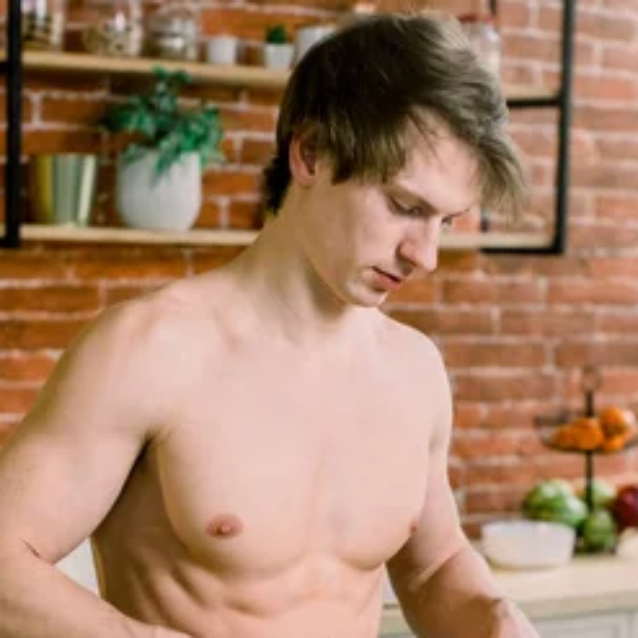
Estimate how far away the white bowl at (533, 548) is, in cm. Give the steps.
Endpoints: (480, 544), (575, 544)
Real size ~ 20.4 cm
Apparent size = 575 - 480 = 95 px
Focal length ~ 2050 px
Depth = focal length * real size / apparent size = 2050 * 20.4 / 95 = 440.2 cm
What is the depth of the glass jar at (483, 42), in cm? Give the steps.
Endpoints: (466, 15), (497, 77)
Real size ~ 14.4 cm
Apparent size = sqrt((497 - 466)**2 + (77 - 15)**2) = 69 px
Depth = focal length * real size / apparent size = 2050 * 14.4 / 69 = 427.8 cm
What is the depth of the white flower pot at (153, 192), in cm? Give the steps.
Endpoints: (114, 192), (202, 192)
Real size ~ 17.0 cm
Apparent size = 202 - 114 = 88 px
Depth = focal length * real size / apparent size = 2050 * 17.0 / 88 = 396.0 cm
